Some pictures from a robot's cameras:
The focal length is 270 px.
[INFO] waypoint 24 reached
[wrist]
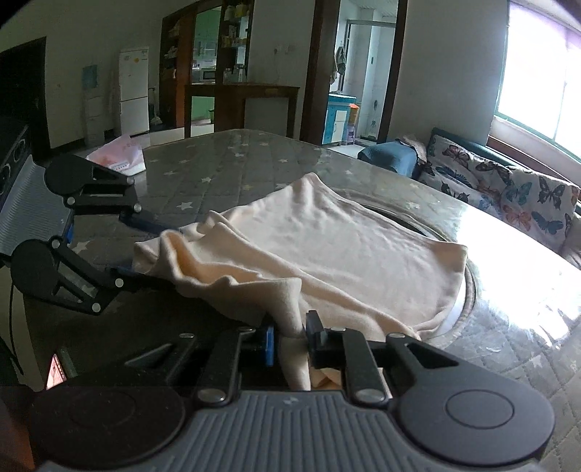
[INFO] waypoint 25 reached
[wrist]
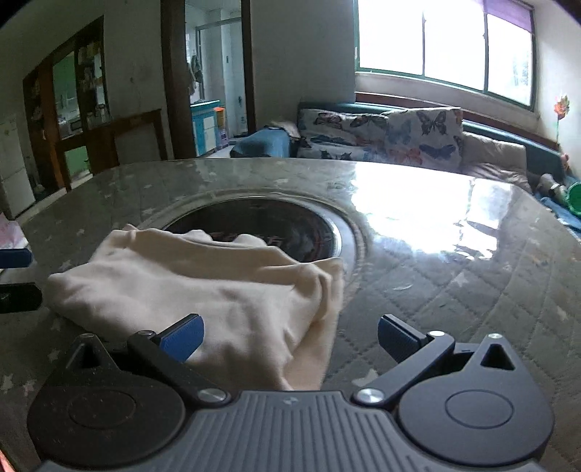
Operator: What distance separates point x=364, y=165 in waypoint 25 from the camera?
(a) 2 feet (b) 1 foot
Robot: (a)
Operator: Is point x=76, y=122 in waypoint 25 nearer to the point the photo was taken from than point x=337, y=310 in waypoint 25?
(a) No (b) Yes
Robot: (a)
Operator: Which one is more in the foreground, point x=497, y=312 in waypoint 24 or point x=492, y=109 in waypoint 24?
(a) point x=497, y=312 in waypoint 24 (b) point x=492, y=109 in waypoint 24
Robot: (a)
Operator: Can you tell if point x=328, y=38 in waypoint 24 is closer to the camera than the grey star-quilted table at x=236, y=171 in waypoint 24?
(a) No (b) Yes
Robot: (a)
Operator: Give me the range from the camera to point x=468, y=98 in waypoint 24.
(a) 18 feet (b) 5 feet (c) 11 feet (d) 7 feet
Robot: (b)
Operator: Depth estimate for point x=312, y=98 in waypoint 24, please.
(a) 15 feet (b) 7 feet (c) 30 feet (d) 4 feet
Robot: (b)
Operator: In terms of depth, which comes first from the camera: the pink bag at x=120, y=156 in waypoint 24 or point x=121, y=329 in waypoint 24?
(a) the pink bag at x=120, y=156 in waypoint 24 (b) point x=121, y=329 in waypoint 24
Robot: (b)
